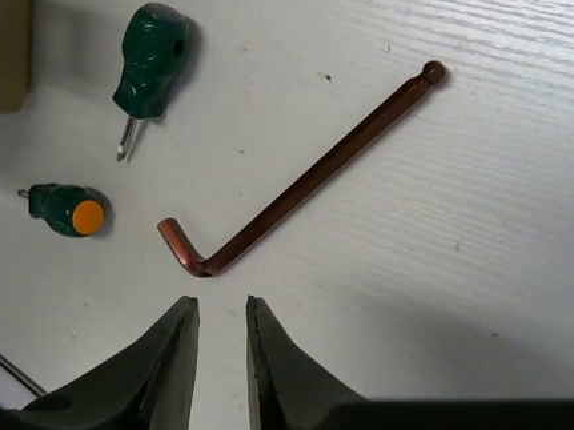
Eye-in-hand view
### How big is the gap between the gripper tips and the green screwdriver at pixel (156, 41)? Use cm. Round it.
17

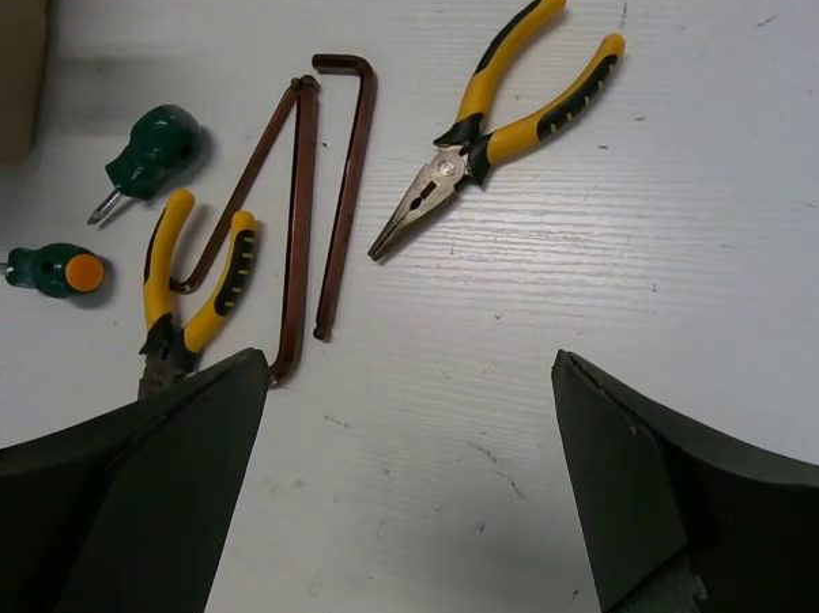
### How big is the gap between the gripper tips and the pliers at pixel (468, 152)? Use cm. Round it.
15

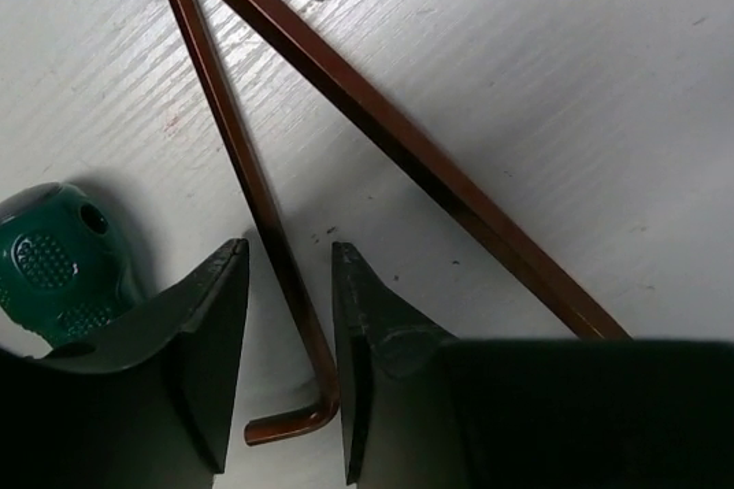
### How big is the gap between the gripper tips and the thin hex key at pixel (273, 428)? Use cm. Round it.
6

